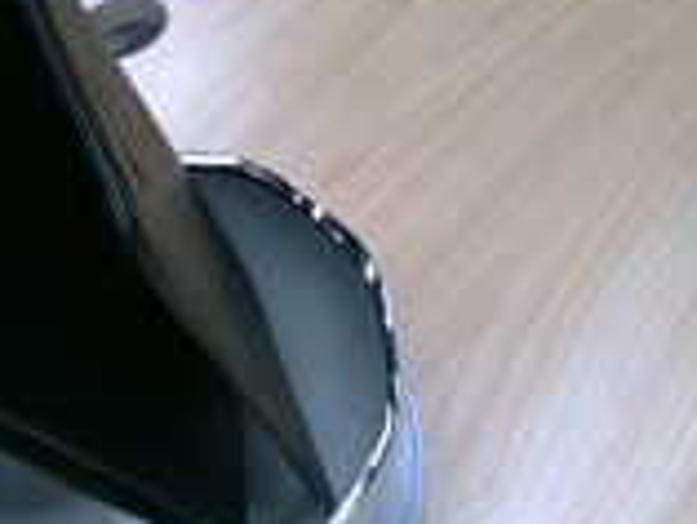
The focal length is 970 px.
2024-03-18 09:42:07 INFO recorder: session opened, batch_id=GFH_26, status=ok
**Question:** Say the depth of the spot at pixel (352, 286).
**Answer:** approx. 27.2 centimetres

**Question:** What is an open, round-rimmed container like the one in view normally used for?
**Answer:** It is normally used for holding things.

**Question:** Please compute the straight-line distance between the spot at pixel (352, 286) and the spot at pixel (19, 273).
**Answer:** approx. 12.2 centimetres

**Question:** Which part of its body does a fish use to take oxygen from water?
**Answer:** A fish uses its gills to take oxygen from water.

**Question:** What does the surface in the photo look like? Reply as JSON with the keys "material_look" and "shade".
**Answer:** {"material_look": "wood grain", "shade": "light"}

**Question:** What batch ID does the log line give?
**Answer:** GFH_26

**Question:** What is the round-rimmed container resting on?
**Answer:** It is on a light surface with a wood-grain look.

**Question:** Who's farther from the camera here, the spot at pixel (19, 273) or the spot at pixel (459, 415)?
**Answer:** the spot at pixel (459, 415)

